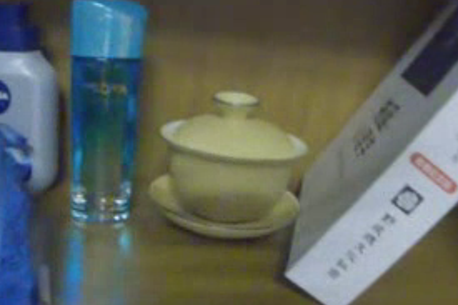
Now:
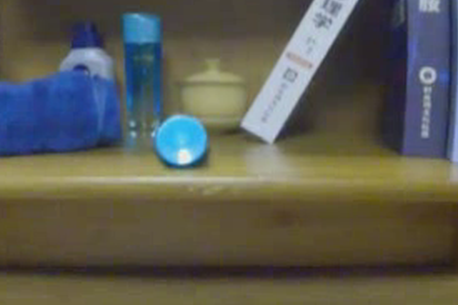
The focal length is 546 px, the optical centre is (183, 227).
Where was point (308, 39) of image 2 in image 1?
out of view
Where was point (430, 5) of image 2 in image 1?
out of view
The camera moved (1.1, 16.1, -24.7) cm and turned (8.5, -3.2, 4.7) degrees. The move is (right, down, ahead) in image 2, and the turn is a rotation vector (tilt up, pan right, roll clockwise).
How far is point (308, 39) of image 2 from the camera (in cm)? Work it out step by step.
In image 1: out of view, so can't triangulate
Depth ≈ 43.4 cm
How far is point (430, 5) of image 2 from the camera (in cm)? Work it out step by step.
In image 1: out of view, so can't triangulate
Depth ≈ 35.4 cm
